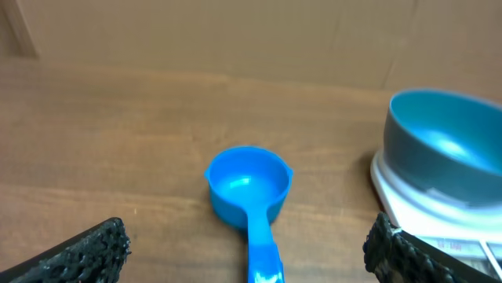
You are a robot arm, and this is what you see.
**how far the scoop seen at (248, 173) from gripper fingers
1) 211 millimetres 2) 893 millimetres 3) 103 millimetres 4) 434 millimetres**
1

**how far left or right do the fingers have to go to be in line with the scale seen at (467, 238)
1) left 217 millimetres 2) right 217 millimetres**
2

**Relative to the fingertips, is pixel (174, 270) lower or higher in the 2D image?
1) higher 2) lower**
2

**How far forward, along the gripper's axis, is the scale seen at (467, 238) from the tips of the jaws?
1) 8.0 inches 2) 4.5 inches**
2

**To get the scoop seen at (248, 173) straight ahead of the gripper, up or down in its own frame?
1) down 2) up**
1

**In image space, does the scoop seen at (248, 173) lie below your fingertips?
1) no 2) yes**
1

